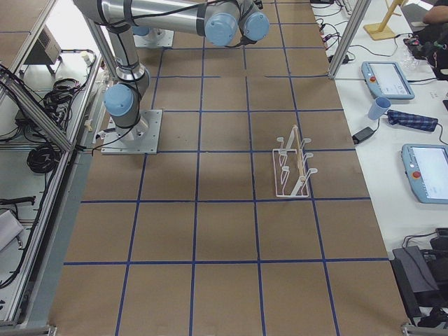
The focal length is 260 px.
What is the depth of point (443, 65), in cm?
178.5
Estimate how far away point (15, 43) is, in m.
1.513
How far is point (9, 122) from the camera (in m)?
2.085
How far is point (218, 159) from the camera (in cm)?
116.2
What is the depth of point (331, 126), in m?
1.246
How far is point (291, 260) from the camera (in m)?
0.944
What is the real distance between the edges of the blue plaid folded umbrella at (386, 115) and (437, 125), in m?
0.239
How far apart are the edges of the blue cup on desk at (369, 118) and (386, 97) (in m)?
0.124
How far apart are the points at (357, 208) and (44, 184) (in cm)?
196.3
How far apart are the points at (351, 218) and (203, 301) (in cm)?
64.2
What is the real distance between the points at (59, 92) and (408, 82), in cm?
257.2
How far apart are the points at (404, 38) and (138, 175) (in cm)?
185.9
